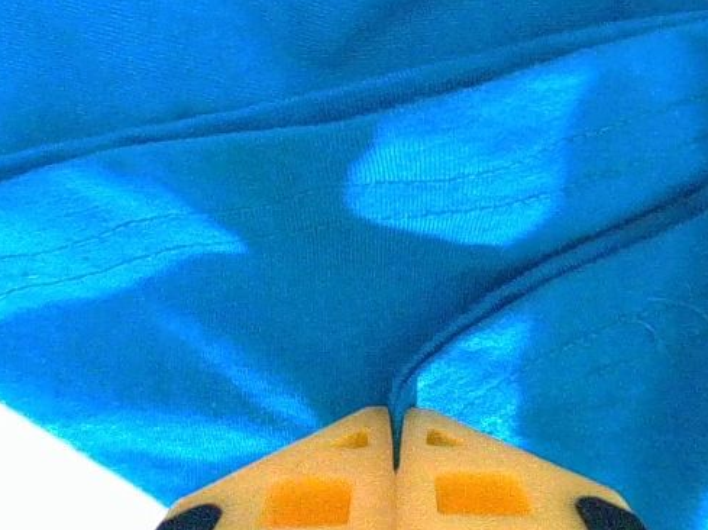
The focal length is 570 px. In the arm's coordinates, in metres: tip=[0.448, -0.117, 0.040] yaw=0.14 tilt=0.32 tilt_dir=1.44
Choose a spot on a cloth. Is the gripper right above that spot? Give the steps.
Cloth: pixel (290, 157)
Going straight down, the gripper lands at: (393, 416)
Offset right in the picture ≈ -0.017 m
Offset up in the picture ≈ 0.047 m
Picture right, in the arm's axes = (cos(yaw), sin(yaw)) = (cos(0.14), sin(0.14)) = (0.990, 0.140)
Picture up, in the arm's axes = (-sin(yaw), cos(yaw)) = (-0.140, 0.990)
Move = offset right · picture right + offset up · picture up = -0.017 · (0.990, 0.140) + 0.047 · (-0.140, 0.990) = (-0.023, 0.044) m
Target = tip + move = (0.448, -0.117) + (-0.023, 0.044) = (0.425, -0.073) m
Distance to move = √((-0.023)² + 0.044²) = 0.050 m
Lined up (within 0.02 m)? 0.050 ≥ 0.02, so no
